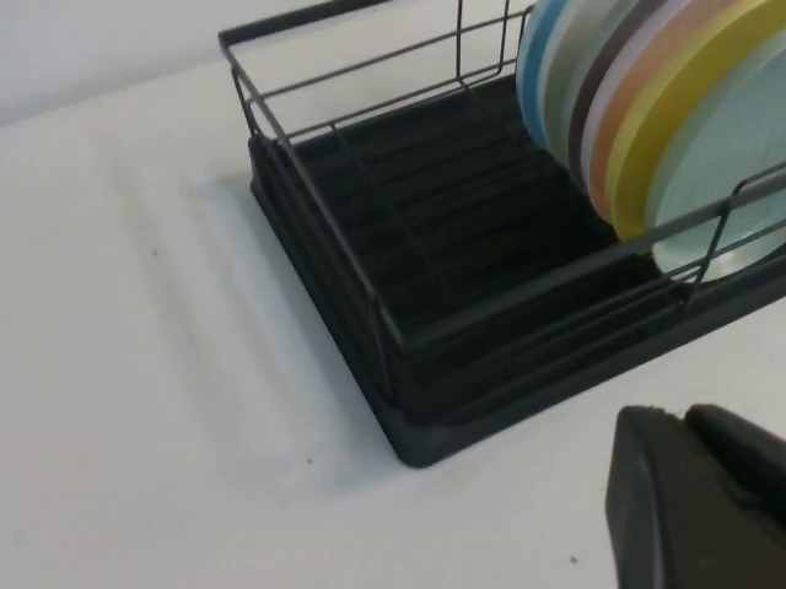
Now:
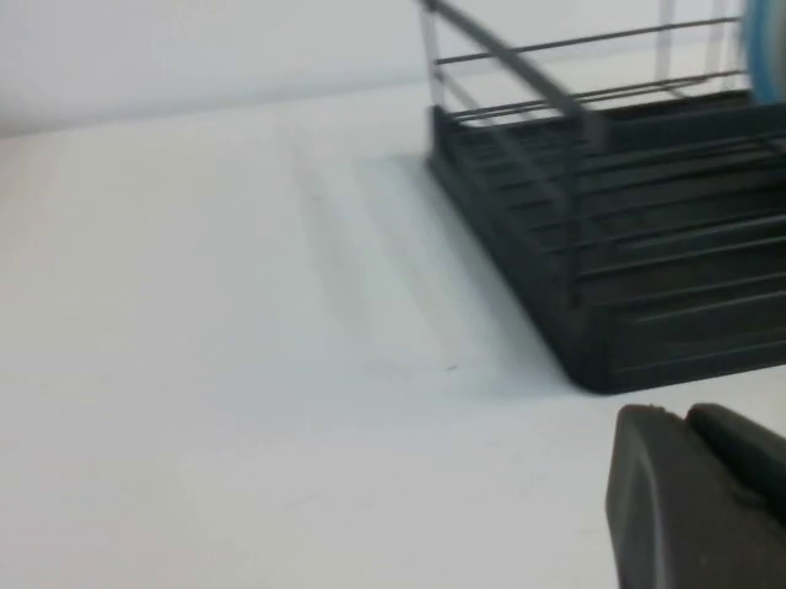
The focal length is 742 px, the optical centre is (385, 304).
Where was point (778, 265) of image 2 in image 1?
[553, 317]
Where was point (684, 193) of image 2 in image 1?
[482, 224]
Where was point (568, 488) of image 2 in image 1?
[407, 572]
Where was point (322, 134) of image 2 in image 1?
[140, 146]
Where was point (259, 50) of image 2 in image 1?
[53, 56]
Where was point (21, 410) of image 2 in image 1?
out of view
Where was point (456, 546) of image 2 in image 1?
out of view
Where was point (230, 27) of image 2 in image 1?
[15, 38]
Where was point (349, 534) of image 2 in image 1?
out of view
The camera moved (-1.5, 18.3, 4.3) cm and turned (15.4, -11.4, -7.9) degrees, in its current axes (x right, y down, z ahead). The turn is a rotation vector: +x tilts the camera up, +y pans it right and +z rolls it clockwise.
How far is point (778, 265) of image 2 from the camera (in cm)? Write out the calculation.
Same point in image 1: (553, 317)
Lens distortion: small
Corrected for the turn = (553, 317) rotated by (-15.4, 11.4, 7.9) degrees = (712, 568)
Parallax in y = 568 - 265 = 303 px
Pixels from centre = 568 - 304 = 264 px
Depth = (focal length · move down - pixels from centre · move ahead) / parallax = (742 · 18.3 - 264 · 4.3) / 303 = (13578.6 - 1135.2) / 303 = 12443.4 / 303 = 41.1 cm
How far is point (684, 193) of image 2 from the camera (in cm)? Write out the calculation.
Same point in image 1: (482, 224)
Lens distortion: small
Corrected for the turn = (482, 224) rotated by (-15.4, 11.4, 7.9) degrees = (637, 452)
Parallax in y = 452 - 193 = 259 px
Pixels from centre = 452 - 304 = 148 px
Depth = (focal length · move down - pixels from centre · move ahead) / parallax = (742 · 18.3 - 148 · 4.3) / 259 = (13578.6 - 636.4) / 259 = 12942.2 / 259 = 50.0 cm
